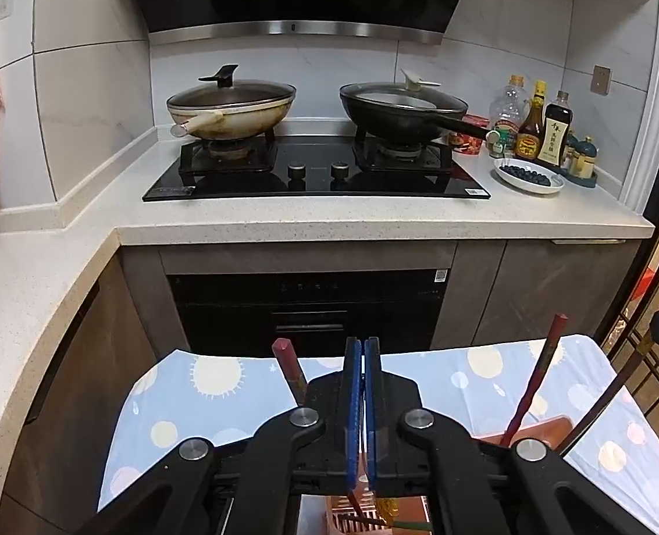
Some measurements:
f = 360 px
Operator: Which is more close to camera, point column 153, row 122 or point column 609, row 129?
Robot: point column 609, row 129
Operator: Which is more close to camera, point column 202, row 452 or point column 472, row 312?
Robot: point column 202, row 452
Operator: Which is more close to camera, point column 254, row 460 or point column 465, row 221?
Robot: point column 254, row 460
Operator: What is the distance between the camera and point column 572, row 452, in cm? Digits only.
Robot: 31.0
